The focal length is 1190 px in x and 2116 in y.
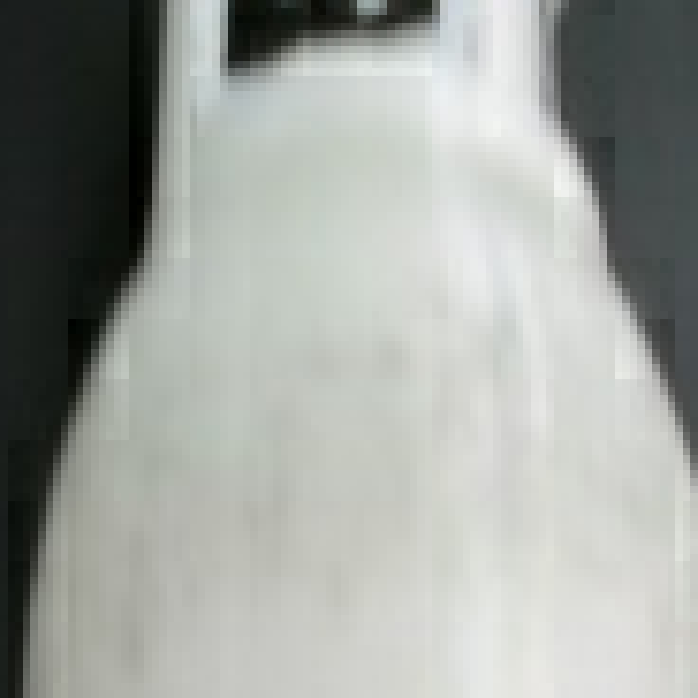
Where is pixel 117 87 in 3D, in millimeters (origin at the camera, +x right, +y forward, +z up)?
(-29, 149, 18)

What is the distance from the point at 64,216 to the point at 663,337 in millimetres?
74

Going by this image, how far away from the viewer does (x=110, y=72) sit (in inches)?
5.88

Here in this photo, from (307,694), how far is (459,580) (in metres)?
0.011

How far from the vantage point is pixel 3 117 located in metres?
0.147

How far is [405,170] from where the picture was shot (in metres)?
0.093

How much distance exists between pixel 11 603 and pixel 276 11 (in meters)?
0.054

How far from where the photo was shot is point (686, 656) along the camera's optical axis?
8.6 centimetres

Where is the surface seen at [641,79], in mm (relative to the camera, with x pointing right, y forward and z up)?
(38, 155, 20)

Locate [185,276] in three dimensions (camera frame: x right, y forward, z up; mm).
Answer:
(-13, 93, 3)

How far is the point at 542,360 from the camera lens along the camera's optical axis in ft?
0.279

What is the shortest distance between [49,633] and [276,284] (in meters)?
0.023

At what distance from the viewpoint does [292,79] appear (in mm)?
102

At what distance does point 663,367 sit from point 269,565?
82 mm

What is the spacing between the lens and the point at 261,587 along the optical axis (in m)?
0.079

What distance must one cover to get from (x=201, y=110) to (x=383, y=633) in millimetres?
39

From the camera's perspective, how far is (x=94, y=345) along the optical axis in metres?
0.142

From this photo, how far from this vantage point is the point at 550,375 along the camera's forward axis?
8.5 centimetres
